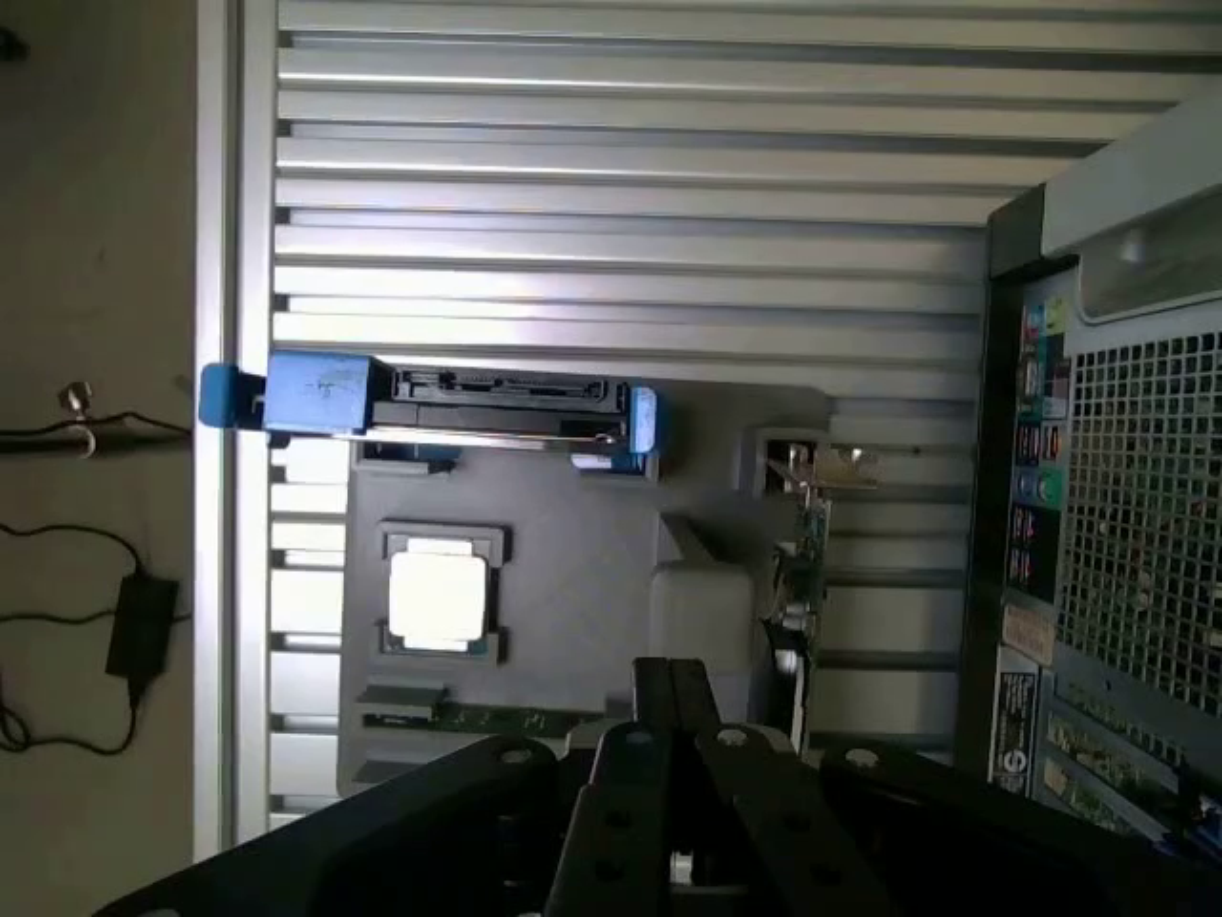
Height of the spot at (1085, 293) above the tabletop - 6.3 centimeters
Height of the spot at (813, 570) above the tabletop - 8.3 centimeters
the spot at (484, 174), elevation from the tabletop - 0.0 centimeters
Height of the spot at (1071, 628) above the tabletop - 7.1 centimeters
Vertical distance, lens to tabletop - 34.9 centimeters
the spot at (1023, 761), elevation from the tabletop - 2.1 centimeters
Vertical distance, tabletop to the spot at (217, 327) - 0.0 centimeters
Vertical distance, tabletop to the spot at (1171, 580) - 11.6 centimeters
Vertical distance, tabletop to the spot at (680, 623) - 14.7 centimeters
